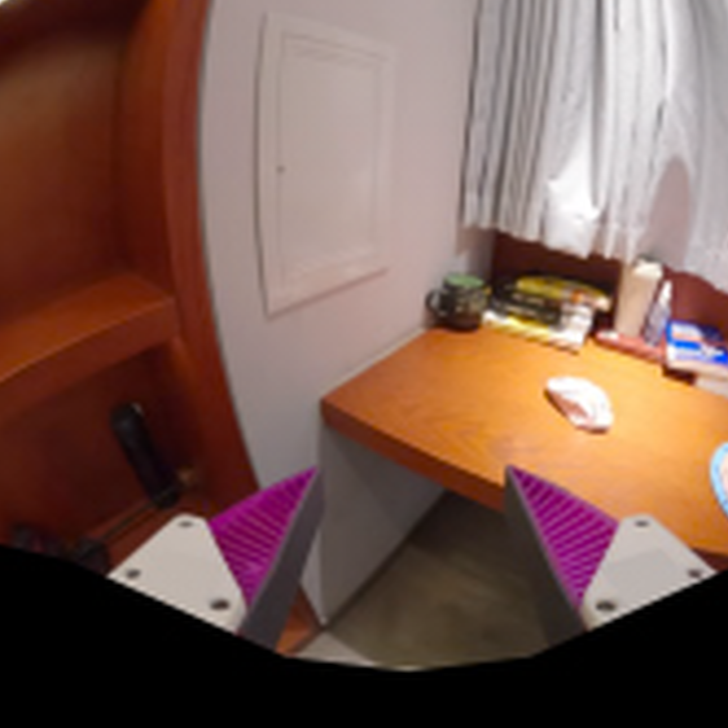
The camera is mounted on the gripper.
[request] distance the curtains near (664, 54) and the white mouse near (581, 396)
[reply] My estimate is 0.653 meters.
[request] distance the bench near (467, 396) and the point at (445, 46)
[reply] My estimate is 0.611 meters.
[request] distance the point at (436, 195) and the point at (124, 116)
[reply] My estimate is 0.537 meters.
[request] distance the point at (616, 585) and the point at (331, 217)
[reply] My estimate is 0.478 meters.
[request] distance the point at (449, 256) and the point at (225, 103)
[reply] My estimate is 0.556 meters.
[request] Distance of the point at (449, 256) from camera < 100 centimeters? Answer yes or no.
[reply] yes
